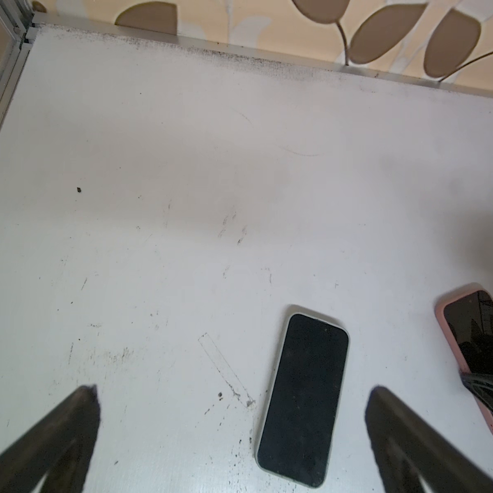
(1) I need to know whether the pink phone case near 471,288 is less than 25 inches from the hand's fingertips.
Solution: Yes
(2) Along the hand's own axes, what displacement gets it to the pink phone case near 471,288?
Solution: Right by 11.8 inches / down by 4.5 inches / forward by 8.8 inches
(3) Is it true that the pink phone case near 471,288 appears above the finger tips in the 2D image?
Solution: Yes
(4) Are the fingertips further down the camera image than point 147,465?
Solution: No
